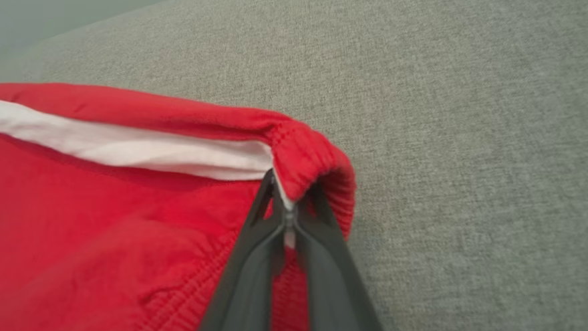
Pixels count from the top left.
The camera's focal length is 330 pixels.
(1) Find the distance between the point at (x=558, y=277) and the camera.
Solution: Approximately 10.5 centimeters.
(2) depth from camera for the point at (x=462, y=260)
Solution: Depth: 11.3 centimeters.
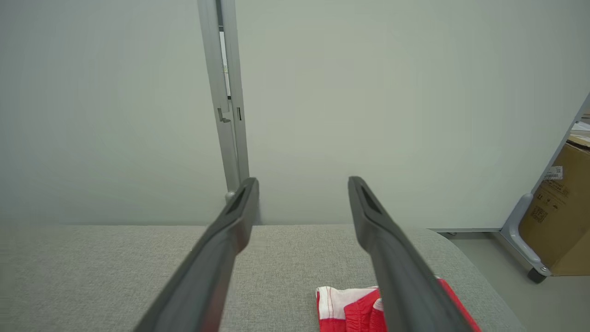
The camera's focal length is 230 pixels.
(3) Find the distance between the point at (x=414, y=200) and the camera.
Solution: Approximately 70.2 centimeters.
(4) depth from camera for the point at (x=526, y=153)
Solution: Depth: 62.3 centimeters.
